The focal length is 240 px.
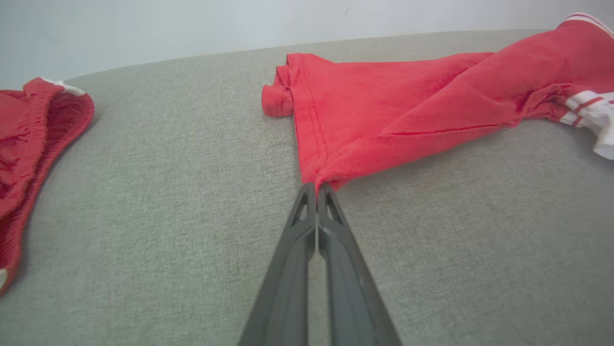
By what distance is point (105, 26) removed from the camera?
41.4cm

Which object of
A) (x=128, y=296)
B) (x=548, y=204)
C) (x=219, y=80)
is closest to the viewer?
(x=128, y=296)

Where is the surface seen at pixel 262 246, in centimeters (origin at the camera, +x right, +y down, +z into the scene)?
(-2.9, 4.0, 14.5)

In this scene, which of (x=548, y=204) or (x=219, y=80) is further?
(x=219, y=80)

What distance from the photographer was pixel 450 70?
0.720 feet

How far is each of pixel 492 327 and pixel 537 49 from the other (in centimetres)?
24.4

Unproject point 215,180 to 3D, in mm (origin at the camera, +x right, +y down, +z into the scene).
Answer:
(-70, -2, 173)

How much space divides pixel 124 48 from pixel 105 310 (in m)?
0.533

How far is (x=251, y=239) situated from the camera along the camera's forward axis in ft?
0.485

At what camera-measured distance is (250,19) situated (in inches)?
18.44

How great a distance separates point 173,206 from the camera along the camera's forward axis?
16.1 centimetres

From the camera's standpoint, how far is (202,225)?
6.02 inches

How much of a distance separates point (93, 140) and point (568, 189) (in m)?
0.410

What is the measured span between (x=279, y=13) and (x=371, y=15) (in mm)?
208

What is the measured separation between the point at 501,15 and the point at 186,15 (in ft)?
2.520

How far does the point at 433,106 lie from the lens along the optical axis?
0.159 metres

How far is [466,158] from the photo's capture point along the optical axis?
0.606 ft

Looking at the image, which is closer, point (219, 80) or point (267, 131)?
point (267, 131)

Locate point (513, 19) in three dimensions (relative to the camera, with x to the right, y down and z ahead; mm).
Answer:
(557, -445, 599)

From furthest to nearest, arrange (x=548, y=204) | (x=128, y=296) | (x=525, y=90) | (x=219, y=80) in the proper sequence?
1. (x=219, y=80)
2. (x=525, y=90)
3. (x=548, y=204)
4. (x=128, y=296)

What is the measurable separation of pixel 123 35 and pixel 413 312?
0.630 meters

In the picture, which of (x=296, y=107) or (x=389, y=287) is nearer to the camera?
(x=389, y=287)

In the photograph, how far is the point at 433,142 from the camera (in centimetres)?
15.8
